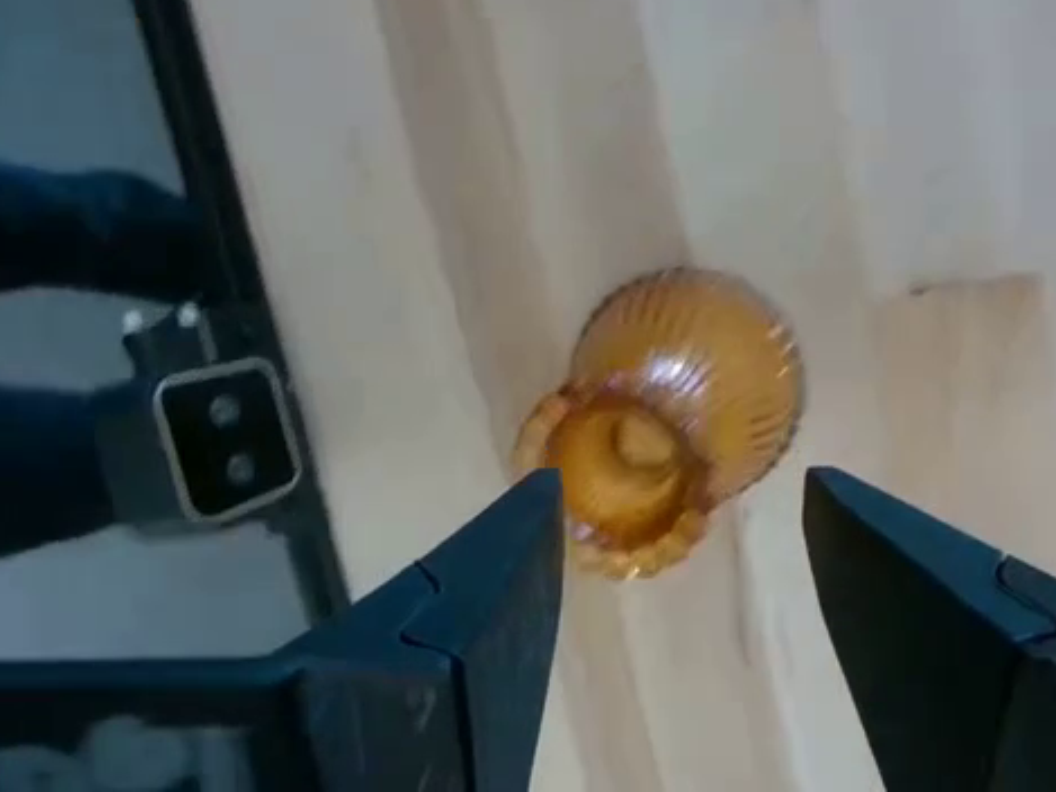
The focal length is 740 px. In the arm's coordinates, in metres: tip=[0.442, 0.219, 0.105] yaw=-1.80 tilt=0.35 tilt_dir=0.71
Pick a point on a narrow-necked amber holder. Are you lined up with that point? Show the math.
Narrow-necked amber holder: pixel (663, 428)
Spot straight below the gripper: (759, 410)
Offset right in the image ≈ -0.012 m
Offset up in the image ≈ 0.006 m (as if seen from straight overhead; perspective puts the point's pixel below the landing spot)
Image right, in the arm's axes = (cos(yaw), sin(yaw)) = (cos(-1.80), sin(-1.80)) = (-0.227, -0.974)
Image up, in the arm's axes = (-sin(yaw), cos(yaw)) = (0.974, -0.227)
Move = offset right · image right + offset up · image up = -0.012 · (-0.227, -0.974) + 0.006 · (0.974, -0.227) = (0.009, 0.010) m
Target = tip + move = (0.442, 0.219) + (0.009, 0.010) = (0.451, 0.229) m
Distance to move = √(0.009² + 0.010²) = 0.013 m
Lined up (within 0.02 m)? 0.013 < 0.02, so yes
